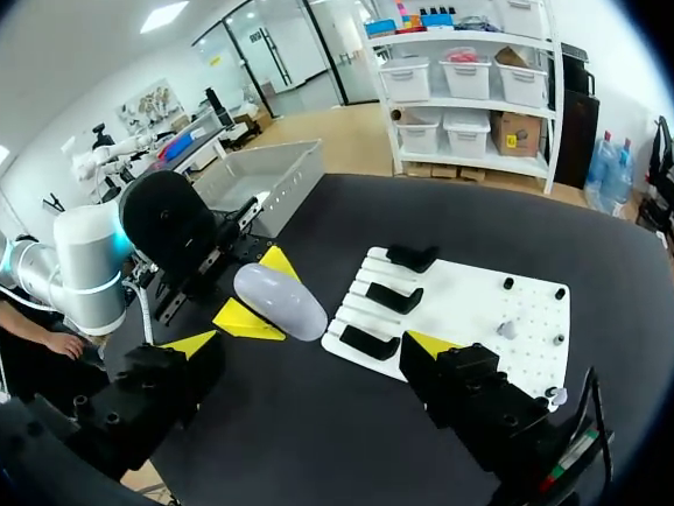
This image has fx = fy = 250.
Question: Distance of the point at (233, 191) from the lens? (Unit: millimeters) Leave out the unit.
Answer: 633

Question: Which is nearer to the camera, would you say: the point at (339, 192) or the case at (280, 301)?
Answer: case at (280, 301)

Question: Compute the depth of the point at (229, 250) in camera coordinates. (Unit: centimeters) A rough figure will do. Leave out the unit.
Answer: 18

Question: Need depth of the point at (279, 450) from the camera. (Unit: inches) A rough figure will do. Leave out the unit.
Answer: 8

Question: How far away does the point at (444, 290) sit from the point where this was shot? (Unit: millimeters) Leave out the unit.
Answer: 274

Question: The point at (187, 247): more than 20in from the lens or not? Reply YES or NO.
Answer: NO

